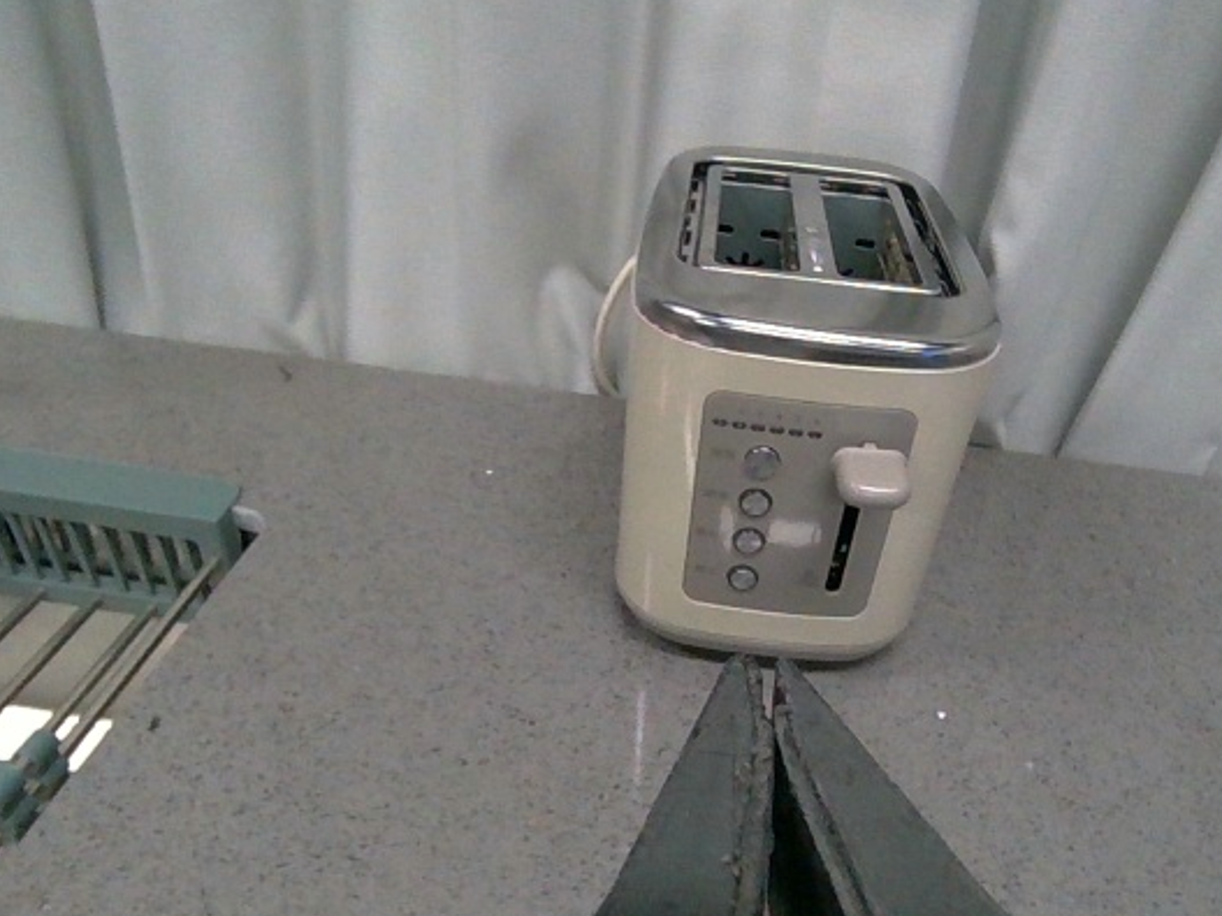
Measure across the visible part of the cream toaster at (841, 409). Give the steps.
Real size ≈ 14.1 cm
Endpoints: (627, 388), (973, 423)
Apparent size = √((973 − 627)² + (423 − 388)²) = 348 px
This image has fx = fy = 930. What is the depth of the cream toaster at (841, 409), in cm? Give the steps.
Depth = focal length × real size ÷ apparent size = 930 × 14.1 ÷ 348 = 37.7 cm
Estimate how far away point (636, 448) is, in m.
0.40
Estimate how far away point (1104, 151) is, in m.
0.50
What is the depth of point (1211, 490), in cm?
62.0
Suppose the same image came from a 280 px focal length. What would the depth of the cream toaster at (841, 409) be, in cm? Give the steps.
Depth = focal length × real size ÷ apparent size = 280 × 14.1 ÷ 348 = 11.3 cm
